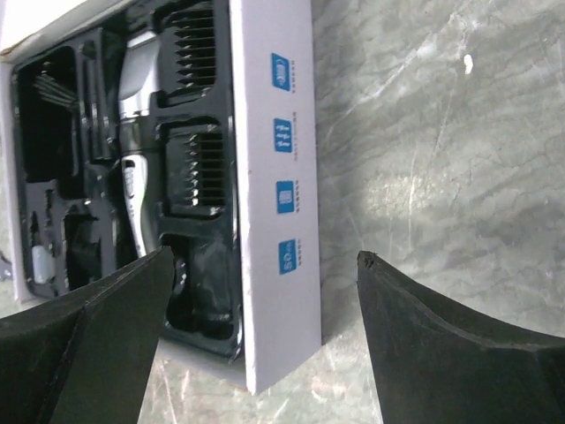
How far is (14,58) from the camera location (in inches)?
11.94

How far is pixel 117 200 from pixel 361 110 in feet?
0.528

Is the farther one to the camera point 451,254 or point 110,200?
point 110,200

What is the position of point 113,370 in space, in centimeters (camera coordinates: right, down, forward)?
(-4.3, 4.1, 9.7)

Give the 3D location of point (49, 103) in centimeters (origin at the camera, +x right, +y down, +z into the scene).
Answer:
(-19.2, -8.9, 31.1)

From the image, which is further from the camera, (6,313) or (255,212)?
(6,313)

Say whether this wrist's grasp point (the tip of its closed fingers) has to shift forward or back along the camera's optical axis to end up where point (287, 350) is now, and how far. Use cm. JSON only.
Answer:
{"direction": "forward", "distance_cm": 3.9}

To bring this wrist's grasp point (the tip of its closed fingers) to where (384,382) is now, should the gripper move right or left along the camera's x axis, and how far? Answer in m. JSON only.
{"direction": "right", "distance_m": 0.037}

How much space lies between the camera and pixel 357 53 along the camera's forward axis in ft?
0.634

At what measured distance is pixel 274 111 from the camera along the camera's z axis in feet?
0.584

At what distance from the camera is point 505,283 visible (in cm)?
16.3

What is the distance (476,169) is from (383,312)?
0.296 feet

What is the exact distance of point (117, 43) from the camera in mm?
241

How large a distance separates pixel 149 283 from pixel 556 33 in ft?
0.575

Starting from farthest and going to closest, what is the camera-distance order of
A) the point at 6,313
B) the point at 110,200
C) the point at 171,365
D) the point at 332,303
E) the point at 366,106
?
1. the point at 6,313
2. the point at 171,365
3. the point at 110,200
4. the point at 332,303
5. the point at 366,106

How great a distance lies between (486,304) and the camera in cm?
16.8

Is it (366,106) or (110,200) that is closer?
(366,106)

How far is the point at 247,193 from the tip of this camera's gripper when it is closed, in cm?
3.0

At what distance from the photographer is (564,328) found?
0.152 m

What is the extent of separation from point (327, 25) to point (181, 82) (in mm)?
83

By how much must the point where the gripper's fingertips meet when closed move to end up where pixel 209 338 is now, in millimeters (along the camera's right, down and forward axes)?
(-30, 48, 50)

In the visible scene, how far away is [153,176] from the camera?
0.718 feet

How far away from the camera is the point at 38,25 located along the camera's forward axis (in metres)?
0.265

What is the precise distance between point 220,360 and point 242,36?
0.151m

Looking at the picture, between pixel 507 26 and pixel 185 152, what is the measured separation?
157 mm

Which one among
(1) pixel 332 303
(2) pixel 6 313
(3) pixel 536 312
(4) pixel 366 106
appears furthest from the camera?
(2) pixel 6 313

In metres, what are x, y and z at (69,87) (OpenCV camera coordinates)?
(-0.172, -0.100, 0.303)
